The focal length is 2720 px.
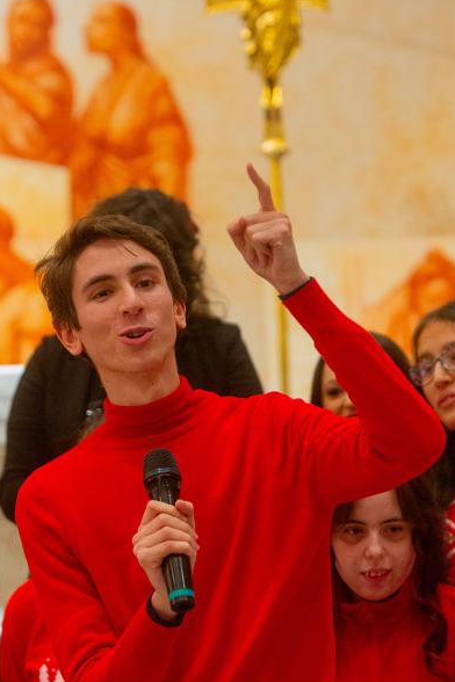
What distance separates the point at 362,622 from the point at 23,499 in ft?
4.94

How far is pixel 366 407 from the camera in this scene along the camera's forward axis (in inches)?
147

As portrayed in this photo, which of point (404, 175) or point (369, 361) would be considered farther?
point (404, 175)

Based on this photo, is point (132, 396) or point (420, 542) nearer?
point (132, 396)

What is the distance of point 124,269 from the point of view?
4.18 m

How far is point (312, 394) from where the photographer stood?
712cm

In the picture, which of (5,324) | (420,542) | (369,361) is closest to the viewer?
(369,361)

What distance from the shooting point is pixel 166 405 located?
163 inches

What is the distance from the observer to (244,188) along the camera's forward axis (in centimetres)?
1812

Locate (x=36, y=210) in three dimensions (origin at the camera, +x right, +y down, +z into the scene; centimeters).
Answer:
(-120, -82, 1713)

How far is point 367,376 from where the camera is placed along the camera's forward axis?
375cm

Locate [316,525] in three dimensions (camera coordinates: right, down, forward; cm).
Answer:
(13, 27, 401)

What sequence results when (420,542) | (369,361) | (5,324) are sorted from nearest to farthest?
(369,361) → (420,542) → (5,324)

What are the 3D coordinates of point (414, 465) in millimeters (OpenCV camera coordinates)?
(261, 174, 3788)

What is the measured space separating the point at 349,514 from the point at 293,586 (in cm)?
157

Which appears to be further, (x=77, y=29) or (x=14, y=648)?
(x=77, y=29)

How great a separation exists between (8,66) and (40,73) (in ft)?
0.74

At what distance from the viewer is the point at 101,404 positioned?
6.31m

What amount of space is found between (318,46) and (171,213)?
12.5 metres

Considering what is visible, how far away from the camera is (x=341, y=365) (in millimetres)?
3774

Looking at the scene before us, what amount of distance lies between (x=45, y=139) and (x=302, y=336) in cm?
221

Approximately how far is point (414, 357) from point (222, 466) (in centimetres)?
305

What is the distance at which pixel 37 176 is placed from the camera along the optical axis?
17.2m
